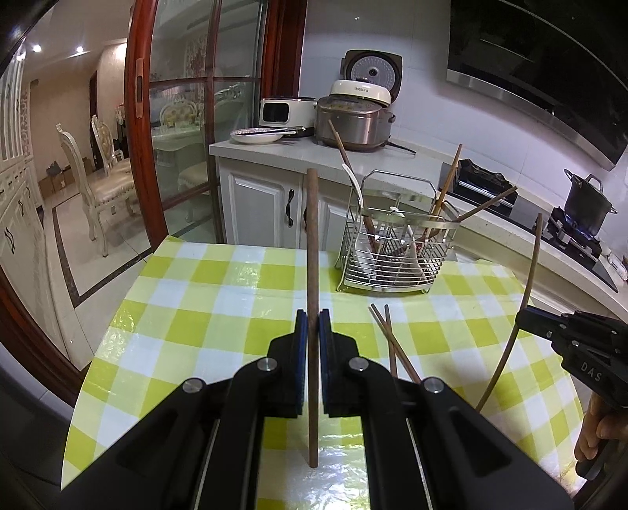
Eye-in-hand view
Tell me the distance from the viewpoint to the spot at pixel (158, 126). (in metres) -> 0.658 m.
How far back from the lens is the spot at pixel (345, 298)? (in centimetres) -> 36.0 cm.
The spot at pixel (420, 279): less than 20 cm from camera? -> No.
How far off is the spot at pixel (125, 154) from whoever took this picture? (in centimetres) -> 205.4 cm.
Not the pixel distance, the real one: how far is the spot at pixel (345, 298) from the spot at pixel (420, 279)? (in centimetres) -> 12.2 cm.
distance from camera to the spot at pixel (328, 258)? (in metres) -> 0.432 m.
